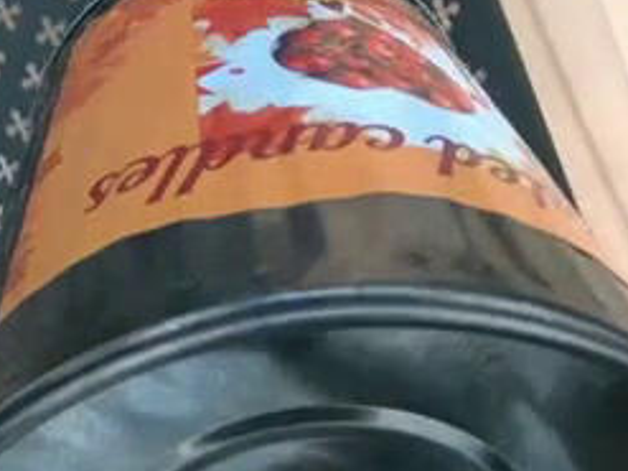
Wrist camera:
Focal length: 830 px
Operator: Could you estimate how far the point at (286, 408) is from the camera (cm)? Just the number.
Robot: 6.7
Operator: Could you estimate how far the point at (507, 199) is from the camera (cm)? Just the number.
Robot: 7.8
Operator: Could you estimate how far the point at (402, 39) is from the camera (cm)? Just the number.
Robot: 10.6
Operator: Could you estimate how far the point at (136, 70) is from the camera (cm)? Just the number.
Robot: 9.7
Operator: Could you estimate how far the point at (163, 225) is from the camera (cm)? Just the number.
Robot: 7.0
